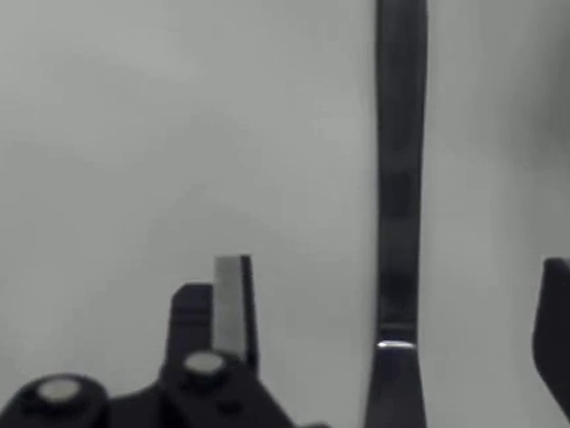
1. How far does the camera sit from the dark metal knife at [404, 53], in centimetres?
20.8 centimeters
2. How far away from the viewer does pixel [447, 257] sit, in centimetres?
21.0 centimeters
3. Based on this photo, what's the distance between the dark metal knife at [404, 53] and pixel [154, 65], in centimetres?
5.7 centimeters
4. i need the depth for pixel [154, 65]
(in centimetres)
20.5 centimeters
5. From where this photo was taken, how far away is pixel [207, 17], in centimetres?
20.6 centimeters
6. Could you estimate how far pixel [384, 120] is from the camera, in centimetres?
20.8 centimeters
